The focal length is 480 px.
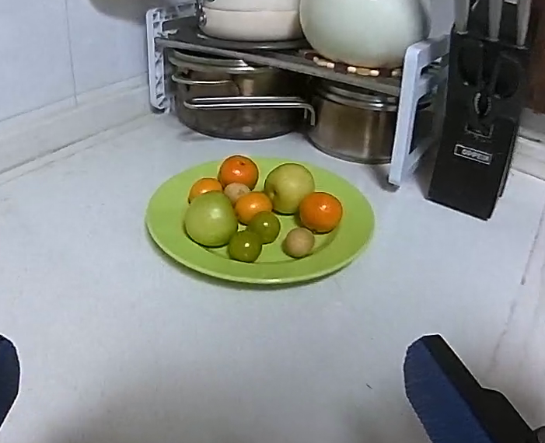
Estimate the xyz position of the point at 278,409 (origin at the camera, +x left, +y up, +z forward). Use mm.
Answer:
(-6, -123, 298)

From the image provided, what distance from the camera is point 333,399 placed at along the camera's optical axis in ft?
1.01

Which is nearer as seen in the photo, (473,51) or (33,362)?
(33,362)

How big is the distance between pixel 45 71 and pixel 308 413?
20.76 inches

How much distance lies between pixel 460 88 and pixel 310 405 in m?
0.35

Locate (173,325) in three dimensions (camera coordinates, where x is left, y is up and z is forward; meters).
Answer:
(0.074, -0.080, 0.355)

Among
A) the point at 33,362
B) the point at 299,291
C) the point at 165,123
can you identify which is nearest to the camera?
the point at 33,362

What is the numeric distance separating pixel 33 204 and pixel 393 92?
1.350ft

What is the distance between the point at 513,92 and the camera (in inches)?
16.45

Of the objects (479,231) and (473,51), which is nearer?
(473,51)

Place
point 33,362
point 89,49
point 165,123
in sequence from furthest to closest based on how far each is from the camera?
point 165,123 > point 89,49 > point 33,362

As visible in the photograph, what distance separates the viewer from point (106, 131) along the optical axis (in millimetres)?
660

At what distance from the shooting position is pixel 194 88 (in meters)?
0.62

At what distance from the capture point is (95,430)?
0.884 ft

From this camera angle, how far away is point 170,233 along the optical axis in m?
0.43

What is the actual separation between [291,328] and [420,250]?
0.17 metres

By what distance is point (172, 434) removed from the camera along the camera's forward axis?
27.5cm

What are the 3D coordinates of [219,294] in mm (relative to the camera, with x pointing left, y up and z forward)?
(43, -60, 389)

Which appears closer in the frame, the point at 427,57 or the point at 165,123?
the point at 427,57

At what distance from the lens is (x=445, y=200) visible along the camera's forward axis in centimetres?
52.5

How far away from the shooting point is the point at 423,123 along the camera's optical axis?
593 mm

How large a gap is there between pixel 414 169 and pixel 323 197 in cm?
20.4

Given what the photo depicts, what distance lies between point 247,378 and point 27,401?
0.503 feet
